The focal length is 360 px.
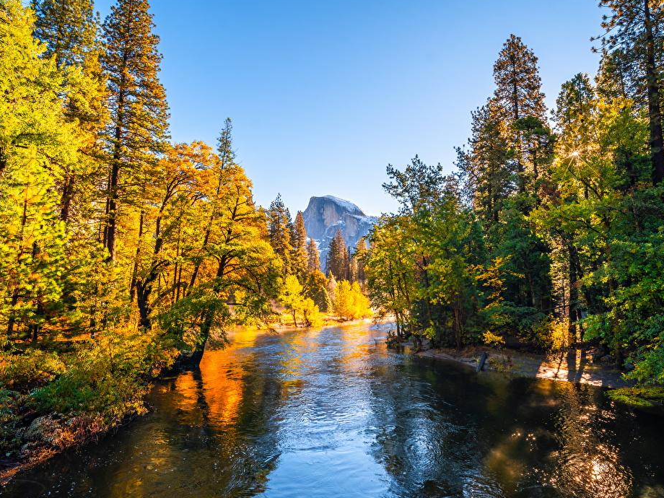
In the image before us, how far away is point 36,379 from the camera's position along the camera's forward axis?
13.8 metres

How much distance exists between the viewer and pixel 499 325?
28.5 metres

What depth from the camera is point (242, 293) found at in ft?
78.1

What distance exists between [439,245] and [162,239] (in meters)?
19.5

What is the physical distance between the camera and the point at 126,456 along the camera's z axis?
11.1m

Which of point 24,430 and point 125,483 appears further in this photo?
point 24,430

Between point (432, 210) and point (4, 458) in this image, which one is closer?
point (4, 458)

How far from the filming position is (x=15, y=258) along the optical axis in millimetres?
12094

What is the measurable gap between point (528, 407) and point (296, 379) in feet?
42.3

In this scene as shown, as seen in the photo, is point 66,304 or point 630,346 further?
point 630,346

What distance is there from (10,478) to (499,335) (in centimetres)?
2864

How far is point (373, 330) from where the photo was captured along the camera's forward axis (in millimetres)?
54076

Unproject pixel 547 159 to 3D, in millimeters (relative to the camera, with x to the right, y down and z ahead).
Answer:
(15609, -6442, 25838)

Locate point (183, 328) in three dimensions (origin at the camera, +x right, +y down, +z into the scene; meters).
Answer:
(-8.40, 4.53, 20.36)

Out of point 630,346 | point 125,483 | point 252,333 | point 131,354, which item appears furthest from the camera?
point 252,333

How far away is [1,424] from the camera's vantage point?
11.0 metres

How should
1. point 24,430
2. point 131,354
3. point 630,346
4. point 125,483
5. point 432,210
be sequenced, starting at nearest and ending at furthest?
1. point 125,483
2. point 24,430
3. point 131,354
4. point 630,346
5. point 432,210

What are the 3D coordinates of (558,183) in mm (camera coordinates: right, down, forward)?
(14169, -4025, 22185)

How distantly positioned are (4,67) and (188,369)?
19237 mm

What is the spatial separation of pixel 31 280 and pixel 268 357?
770 inches

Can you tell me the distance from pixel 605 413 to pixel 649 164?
13.9m

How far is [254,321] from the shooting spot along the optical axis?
23090 mm

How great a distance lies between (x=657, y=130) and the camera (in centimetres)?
1748
